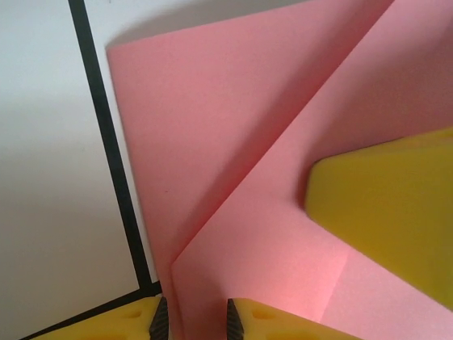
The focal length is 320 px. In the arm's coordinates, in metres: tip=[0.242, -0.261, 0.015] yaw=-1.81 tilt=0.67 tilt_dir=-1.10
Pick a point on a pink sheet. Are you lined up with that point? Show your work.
Pink sheet: at (197, 88)
Spot straight below the gripper: (186, 304)
Offset right in the picture ≈ 0.002 m
Offset up in the picture ≈ 0.066 m
Picture right, in the arm's axes = (cos(yaw), sin(yaw)) = (cos(-1.81), sin(-1.81)) = (-0.237, -0.972)
Picture up, in the arm's axes = (-sin(yaw), cos(yaw)) = (0.972, -0.237)
Move = offset right × picture right + offset up × picture up = 0.002 × (-0.237, -0.972) + 0.066 × (0.972, -0.237) = (0.064, -0.018) m
New position = tip + move = (0.242, -0.261) + (0.064, -0.018) = (0.306, -0.279) m
Length of the move = √(0.064² + (-0.018)²) = 0.066 m
Lined up (within 0.02 m)? 0.066 ≥ 0.02, so no
